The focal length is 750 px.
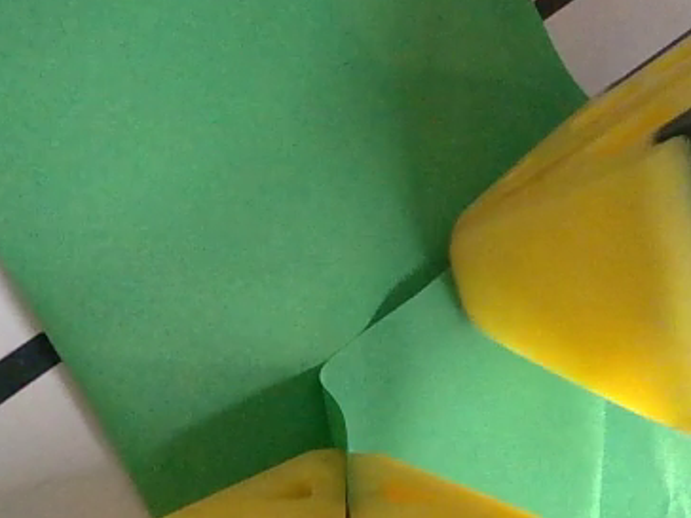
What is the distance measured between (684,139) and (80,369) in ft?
0.223

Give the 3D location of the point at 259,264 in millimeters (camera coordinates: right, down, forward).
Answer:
(-11, 1, 98)

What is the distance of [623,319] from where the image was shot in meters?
0.084

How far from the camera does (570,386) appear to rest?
0.117 m

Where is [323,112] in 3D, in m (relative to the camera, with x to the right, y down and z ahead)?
(-0.003, -0.021, 0.106)

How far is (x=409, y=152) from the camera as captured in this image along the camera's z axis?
0.369ft

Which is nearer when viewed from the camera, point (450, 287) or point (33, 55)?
point (33, 55)

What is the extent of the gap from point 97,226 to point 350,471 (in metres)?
0.041

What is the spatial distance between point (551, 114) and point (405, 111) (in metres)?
0.031

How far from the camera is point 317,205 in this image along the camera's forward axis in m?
0.103

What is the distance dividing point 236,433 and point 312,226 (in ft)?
0.095

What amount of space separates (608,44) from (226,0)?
7.7 centimetres

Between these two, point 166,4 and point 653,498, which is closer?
point 166,4

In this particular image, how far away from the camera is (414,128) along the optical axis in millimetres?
114

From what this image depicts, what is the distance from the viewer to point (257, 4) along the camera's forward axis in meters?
0.103

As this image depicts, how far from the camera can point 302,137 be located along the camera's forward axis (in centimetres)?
10.4

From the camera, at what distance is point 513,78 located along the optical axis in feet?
0.413

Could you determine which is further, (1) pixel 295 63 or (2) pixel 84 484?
(1) pixel 295 63

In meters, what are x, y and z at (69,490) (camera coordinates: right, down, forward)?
(-0.030, 0.025, 0.083)

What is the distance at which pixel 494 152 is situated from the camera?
0.397 feet
